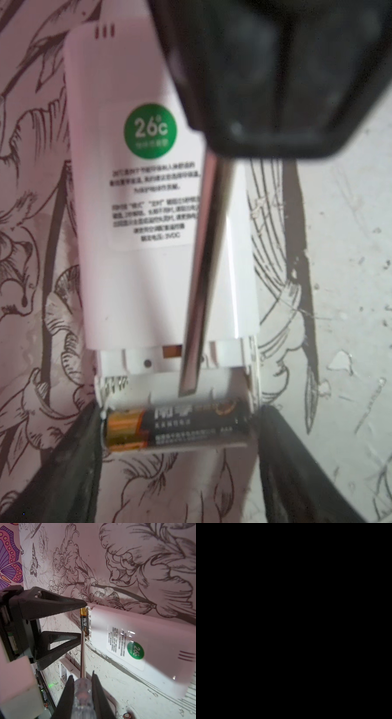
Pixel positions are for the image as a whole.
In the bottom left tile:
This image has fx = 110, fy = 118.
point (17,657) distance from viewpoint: 125 mm
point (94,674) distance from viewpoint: 90 mm
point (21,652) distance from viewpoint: 123 mm
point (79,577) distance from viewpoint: 166 mm
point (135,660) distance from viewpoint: 111 mm
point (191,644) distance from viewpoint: 85 mm
